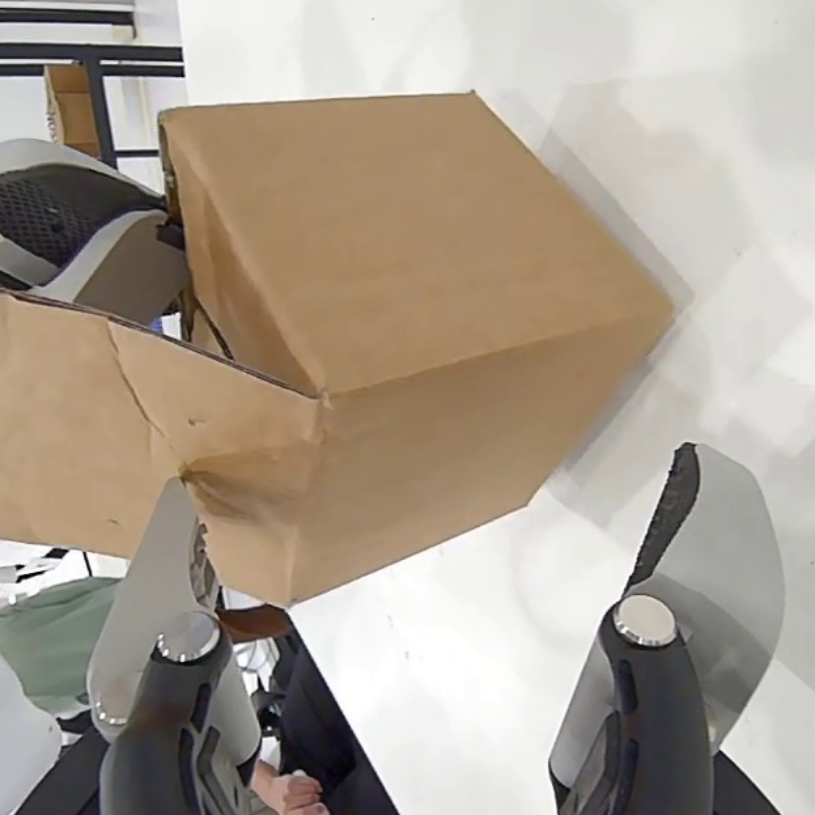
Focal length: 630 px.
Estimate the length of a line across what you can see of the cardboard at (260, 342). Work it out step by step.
Actual size ~ 11.0 cm
Edge pixels: (165, 117), (359, 576)
Apparent size = sqrt((359 - 165)**2 + (576 - 117)**2) = 498 px
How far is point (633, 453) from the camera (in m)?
0.160
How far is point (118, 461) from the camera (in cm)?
12.5
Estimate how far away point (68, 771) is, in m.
0.079
